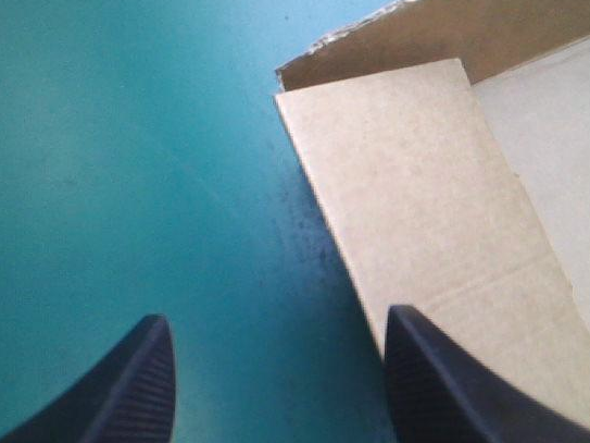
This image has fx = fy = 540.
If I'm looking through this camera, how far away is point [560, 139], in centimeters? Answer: It's about 28.4 cm away.
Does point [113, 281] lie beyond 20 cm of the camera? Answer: Yes
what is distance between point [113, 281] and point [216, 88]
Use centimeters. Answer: Around 12.8 cm.
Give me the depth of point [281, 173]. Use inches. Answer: Approximately 12.0 in.
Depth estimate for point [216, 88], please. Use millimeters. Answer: It's roughly 314 mm from the lens.
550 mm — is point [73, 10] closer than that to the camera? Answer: Yes
